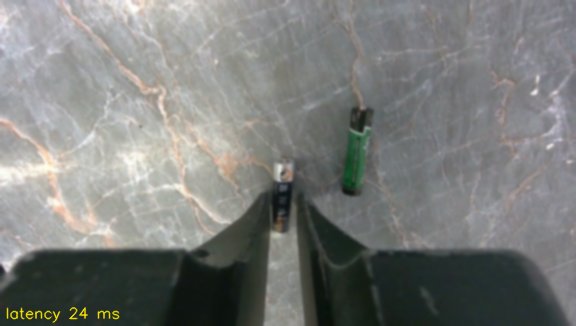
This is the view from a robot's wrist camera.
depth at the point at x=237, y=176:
14.8 cm
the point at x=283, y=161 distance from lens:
14.4 cm
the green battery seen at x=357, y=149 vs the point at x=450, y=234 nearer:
the green battery seen at x=357, y=149
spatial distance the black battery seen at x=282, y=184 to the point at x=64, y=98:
10.8 cm
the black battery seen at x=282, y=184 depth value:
14.5 cm
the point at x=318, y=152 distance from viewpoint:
14.5 cm
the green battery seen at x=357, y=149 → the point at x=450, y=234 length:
8.1 cm
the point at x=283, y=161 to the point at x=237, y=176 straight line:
2.5 cm
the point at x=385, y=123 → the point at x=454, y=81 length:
3.6 cm
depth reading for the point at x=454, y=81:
13.6 cm
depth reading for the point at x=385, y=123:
14.1 cm
